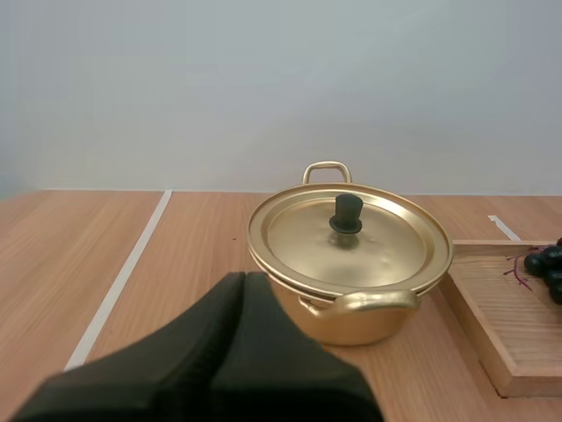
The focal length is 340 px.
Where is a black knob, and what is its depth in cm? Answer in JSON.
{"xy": [347, 214], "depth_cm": 27.8}
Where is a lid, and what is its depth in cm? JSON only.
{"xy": [385, 251], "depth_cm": 27.0}
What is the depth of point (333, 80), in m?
0.423
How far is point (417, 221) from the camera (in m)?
0.310
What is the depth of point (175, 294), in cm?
31.9
